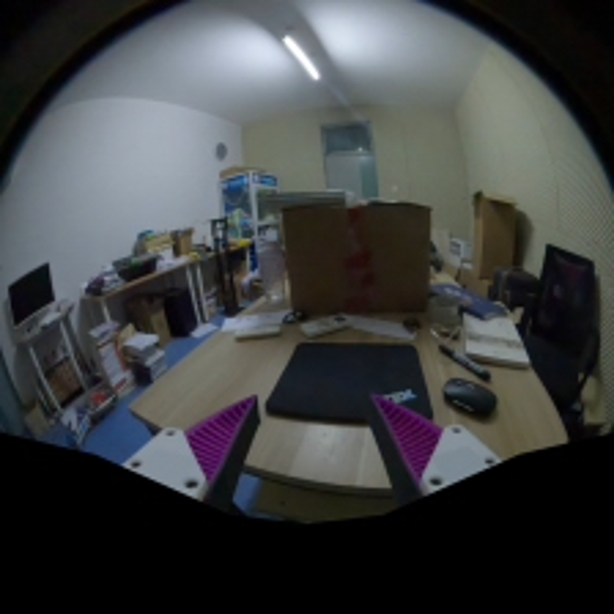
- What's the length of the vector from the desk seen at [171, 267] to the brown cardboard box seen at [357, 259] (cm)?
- about 197 cm
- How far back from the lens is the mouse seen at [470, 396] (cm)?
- about 28 cm
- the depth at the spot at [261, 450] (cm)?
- about 27 cm
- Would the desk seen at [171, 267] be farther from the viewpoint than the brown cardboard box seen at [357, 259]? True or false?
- true
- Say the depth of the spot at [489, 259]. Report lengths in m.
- about 1.65 m
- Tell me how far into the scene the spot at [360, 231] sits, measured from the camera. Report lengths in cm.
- about 60 cm
